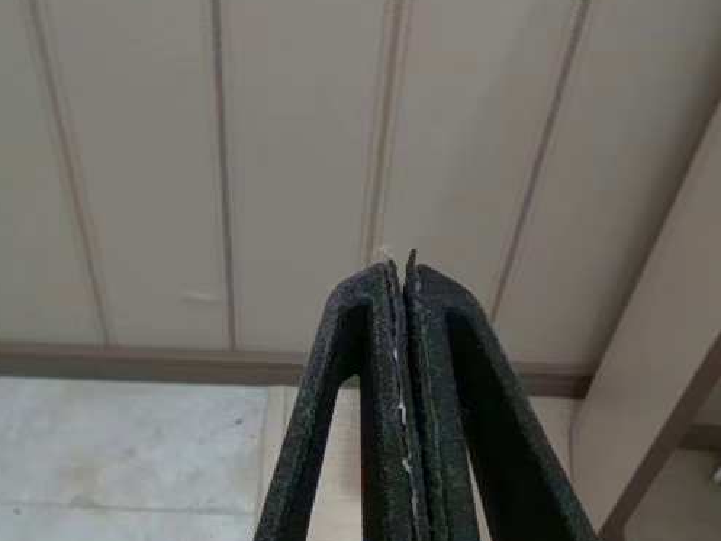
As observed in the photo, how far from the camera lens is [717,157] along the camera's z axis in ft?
2.250

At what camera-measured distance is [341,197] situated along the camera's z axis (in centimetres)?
76.4

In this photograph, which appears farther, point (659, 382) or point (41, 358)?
point (41, 358)

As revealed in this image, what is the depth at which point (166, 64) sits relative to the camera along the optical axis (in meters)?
0.667

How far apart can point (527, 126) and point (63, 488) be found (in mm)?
510

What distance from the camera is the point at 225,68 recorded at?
67.1cm

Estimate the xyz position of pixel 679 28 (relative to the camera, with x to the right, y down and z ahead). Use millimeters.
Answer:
(212, -160, 653)

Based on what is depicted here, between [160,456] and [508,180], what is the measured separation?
40.4 cm

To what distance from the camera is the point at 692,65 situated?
67.4cm

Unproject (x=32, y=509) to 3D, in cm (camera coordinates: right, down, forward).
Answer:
(-29.1, 21.3, 82.5)

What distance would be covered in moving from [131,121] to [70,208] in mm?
110

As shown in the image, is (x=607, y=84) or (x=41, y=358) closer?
(x=607, y=84)

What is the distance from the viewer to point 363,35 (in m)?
0.653

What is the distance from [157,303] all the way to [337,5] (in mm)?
348

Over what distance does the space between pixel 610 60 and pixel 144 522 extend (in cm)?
54.0

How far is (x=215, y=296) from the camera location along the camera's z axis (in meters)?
0.852

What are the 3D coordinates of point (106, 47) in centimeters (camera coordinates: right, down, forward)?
(-17.3, -15.2, 65.6)

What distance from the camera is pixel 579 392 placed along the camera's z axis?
974 mm

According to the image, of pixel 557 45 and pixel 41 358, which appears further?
pixel 41 358

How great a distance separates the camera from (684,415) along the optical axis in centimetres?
72.7
